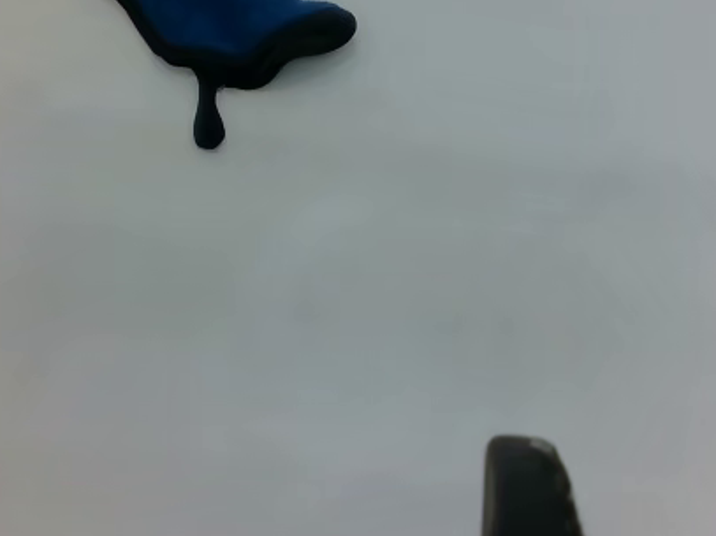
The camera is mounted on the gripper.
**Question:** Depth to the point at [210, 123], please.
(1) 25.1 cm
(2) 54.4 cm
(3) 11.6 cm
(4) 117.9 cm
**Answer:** 2

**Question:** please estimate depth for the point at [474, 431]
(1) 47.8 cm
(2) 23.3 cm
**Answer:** 1

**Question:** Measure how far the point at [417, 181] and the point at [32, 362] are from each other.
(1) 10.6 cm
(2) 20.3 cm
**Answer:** 2

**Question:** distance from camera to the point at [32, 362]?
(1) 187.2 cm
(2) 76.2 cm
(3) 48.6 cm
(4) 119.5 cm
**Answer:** 3

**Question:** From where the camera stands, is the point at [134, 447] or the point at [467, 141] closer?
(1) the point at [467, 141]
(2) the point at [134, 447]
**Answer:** 2

